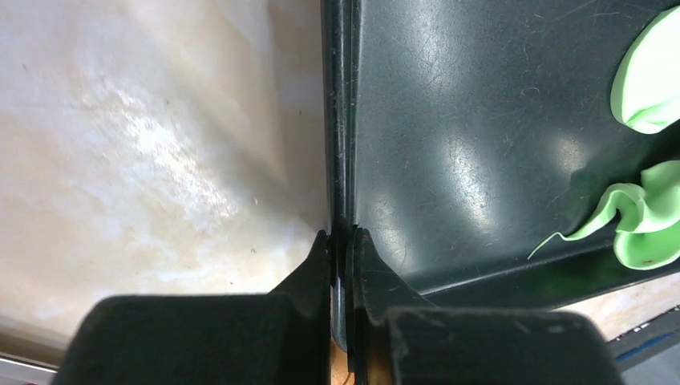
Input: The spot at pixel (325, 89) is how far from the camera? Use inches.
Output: 4.4
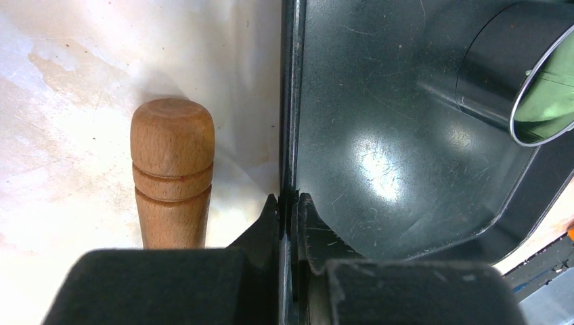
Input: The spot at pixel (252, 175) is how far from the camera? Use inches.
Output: 5.7
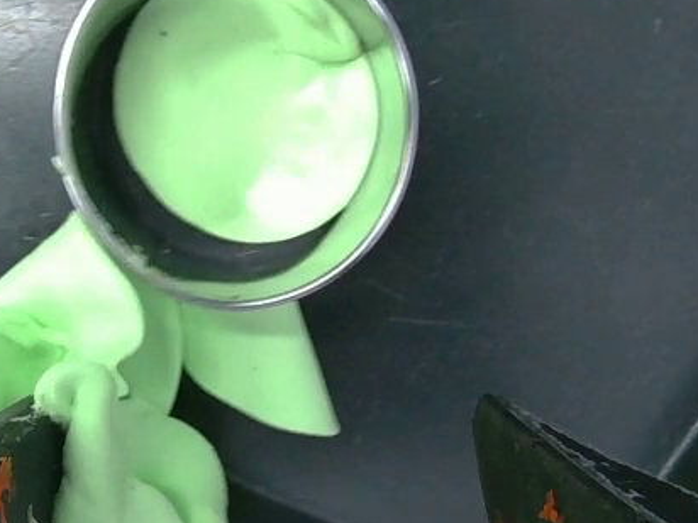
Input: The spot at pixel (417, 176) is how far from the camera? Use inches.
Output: 7.2
